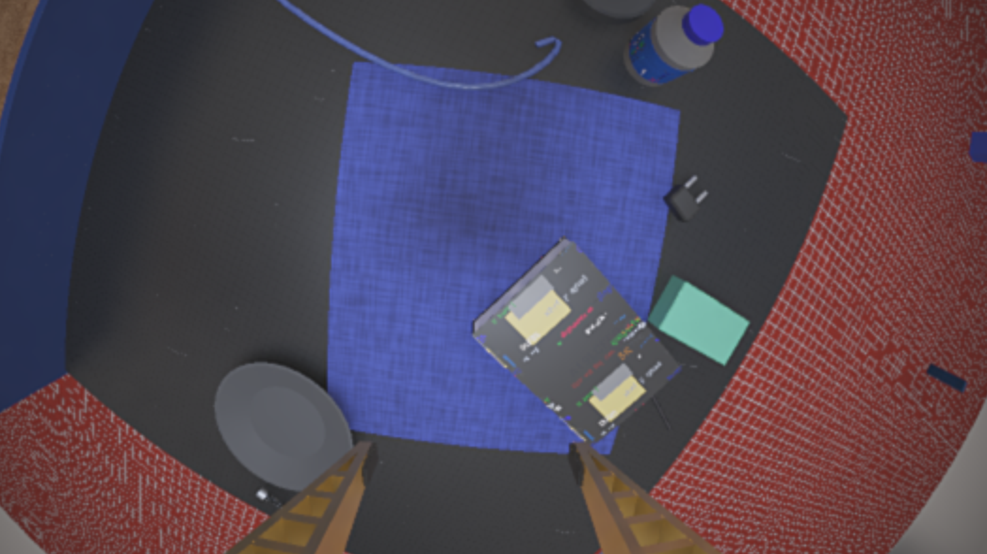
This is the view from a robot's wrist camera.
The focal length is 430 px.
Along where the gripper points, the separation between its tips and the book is 23.6 centimetres.
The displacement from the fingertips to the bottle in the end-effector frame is 15.4 centimetres to the right, 21.4 centimetres up and 16.7 centimetres forward.
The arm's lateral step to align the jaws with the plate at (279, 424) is 21.8 centimetres to the left.
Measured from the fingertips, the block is 32.7 centimetres away.
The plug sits 32.4 centimetres from the gripper's fingertips.
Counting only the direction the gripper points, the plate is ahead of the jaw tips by 27.5 centimetres.
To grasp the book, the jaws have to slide right.
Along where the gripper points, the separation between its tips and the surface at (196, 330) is 27.3 centimetres.
